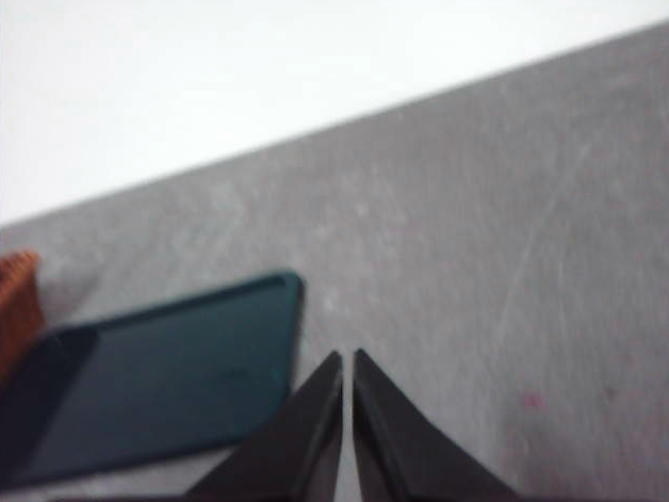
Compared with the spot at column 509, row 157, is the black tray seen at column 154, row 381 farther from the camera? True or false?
false
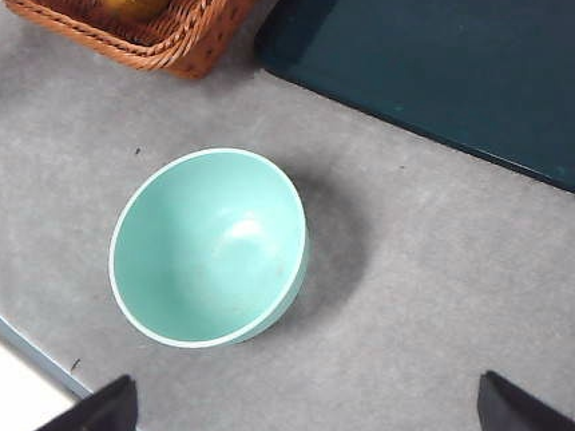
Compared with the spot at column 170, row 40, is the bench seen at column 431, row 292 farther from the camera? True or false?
false
